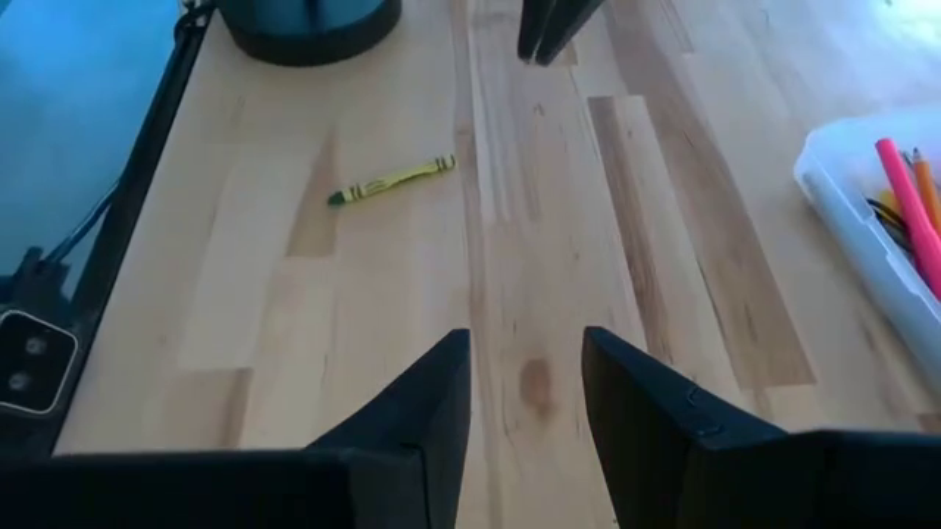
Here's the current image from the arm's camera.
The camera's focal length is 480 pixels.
Which side edge of the image, right or left, would the pen seen at <913, 213> reach first if pushed sideways along the shortest route out?
right
Suppose a toss meant for the pen seen at <913, 213> hit the yellow-green crayon seen at <443, 163> instead. Did it go wide to the left or right of the target, as seen by the camera?
left
